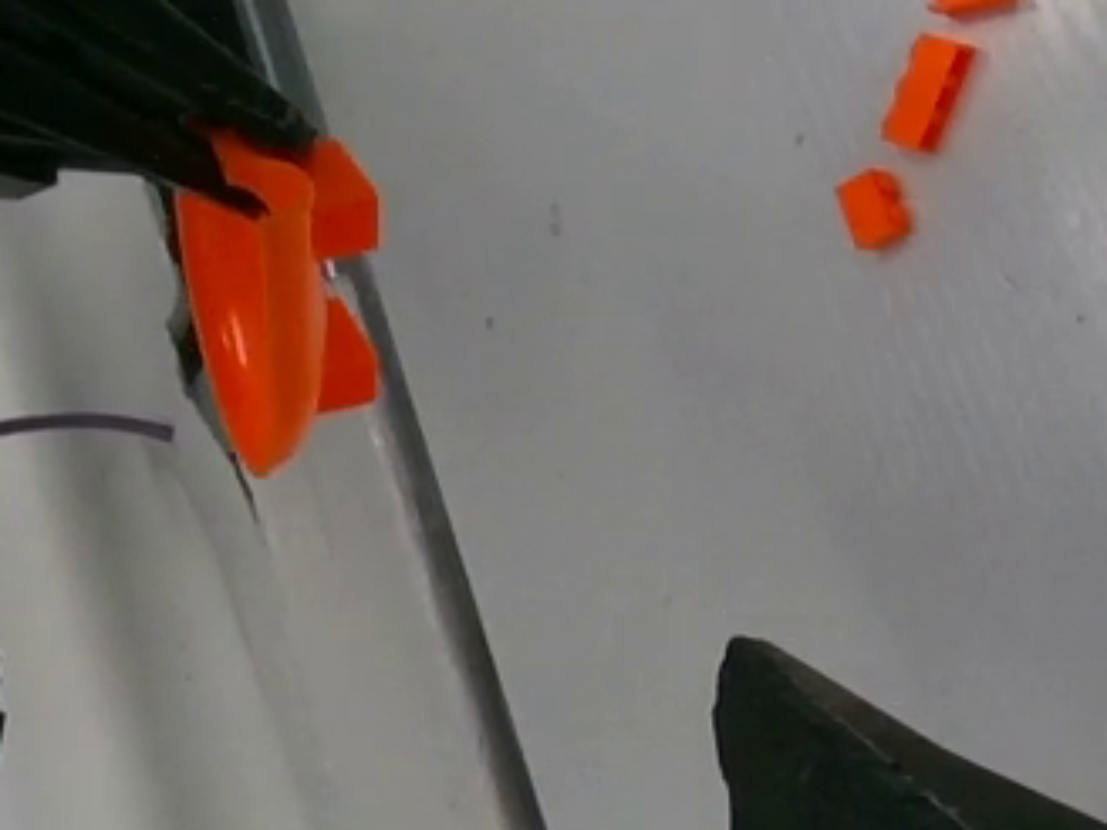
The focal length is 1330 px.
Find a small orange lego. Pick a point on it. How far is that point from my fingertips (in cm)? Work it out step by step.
Where the fingertips would meet: pixel (354, 664), depth ≈ 14.9 cm
Small orange lego: pixel (939, 65), depth ≈ 28.5 cm
Ahead = object depth − fingertip depth = 28.5 − 14.9 = 13.6 cm
Right of the fingertips ≈ 12.2 cm
Down from the fingertips ≈ -11.2 cm
Straight-line distance = √(ahead² + right² + down²) = √(13.6² + 12.2² + (-11.2)²) = 21.4 cm
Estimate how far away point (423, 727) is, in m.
0.45
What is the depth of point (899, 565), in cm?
31.0
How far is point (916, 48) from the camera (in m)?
0.29
